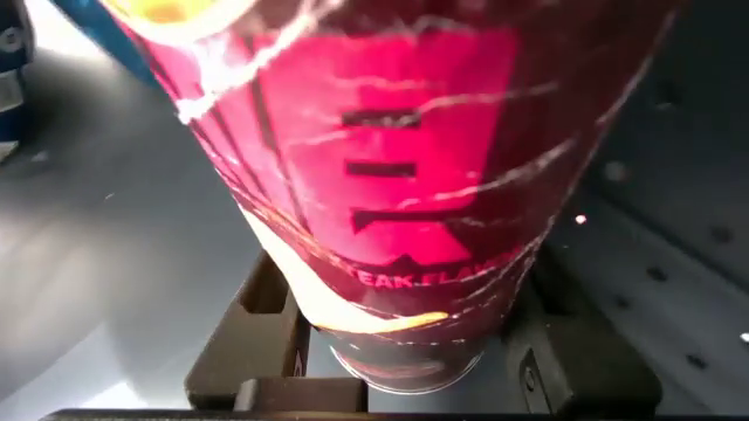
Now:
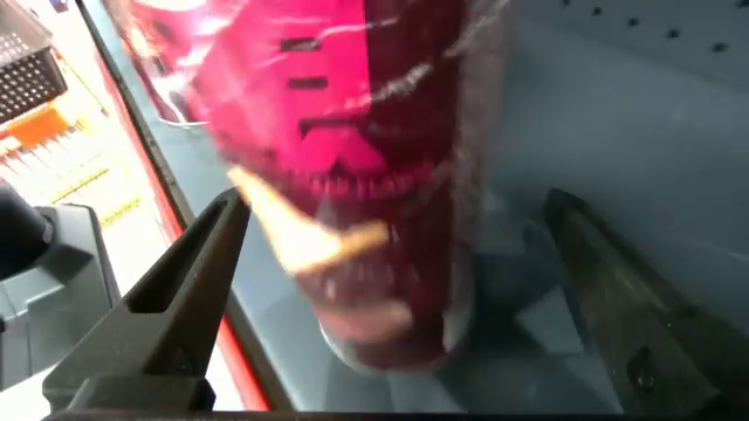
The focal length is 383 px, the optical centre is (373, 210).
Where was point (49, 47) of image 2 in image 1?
out of view
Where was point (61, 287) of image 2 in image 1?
out of view
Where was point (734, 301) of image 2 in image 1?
out of view
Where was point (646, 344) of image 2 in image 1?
on the gripper
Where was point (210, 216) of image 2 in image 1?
on the gripper
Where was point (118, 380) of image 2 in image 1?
on the gripper
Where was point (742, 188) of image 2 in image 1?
out of view
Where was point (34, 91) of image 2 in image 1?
out of view
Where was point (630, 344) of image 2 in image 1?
on the gripper
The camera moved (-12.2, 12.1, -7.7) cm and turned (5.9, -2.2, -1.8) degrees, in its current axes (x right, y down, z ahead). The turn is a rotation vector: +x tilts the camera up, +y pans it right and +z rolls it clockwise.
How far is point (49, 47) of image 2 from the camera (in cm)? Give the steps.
In image 1: out of view, so can't triangulate
Depth by eye: about 56.8 cm
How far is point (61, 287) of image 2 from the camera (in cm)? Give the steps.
In image 1: out of view, so can't triangulate
Depth by eye: about 34.7 cm
